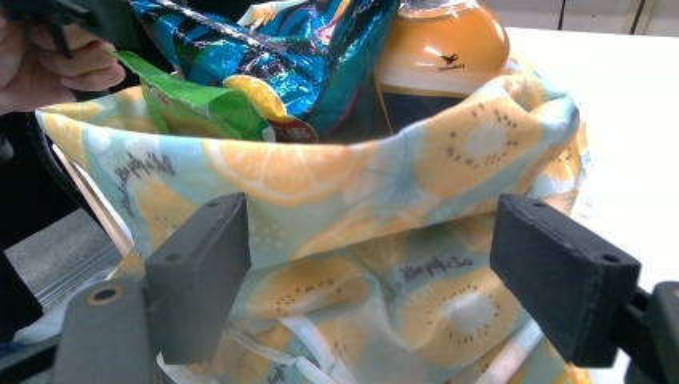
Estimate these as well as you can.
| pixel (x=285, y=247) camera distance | 11.6 centimeters. |
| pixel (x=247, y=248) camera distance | 10.0 centimeters. |
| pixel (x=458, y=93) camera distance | 14.6 centimeters. |
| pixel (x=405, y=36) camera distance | 14.4 centimeters. |
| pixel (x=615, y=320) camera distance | 6.4 centimeters. |
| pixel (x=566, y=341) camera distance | 6.9 centimeters. |
